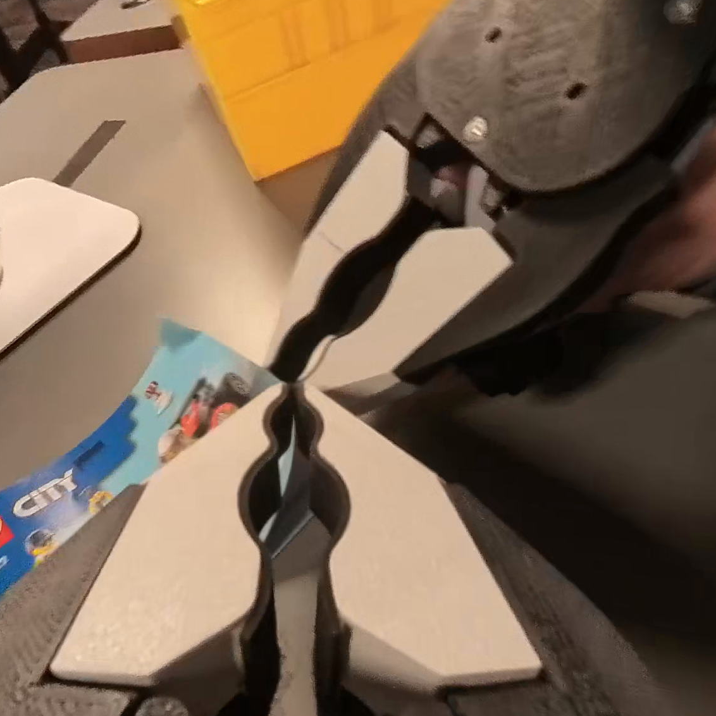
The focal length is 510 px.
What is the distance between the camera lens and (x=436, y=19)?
15.9 centimetres

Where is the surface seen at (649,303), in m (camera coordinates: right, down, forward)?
(0.111, -0.016, 0.221)

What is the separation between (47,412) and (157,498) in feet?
0.577

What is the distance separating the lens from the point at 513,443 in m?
0.183

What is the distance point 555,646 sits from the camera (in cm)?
6.6

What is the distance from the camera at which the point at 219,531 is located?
7.9 cm

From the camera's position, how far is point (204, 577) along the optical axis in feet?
0.230

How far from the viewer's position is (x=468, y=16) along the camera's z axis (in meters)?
0.152

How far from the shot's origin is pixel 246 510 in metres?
0.086

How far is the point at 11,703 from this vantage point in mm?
50

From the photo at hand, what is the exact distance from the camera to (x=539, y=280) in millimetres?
129

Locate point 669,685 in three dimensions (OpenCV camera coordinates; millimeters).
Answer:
(80, 87, 129)

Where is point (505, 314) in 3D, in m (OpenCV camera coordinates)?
(0.034, -0.008, 0.132)
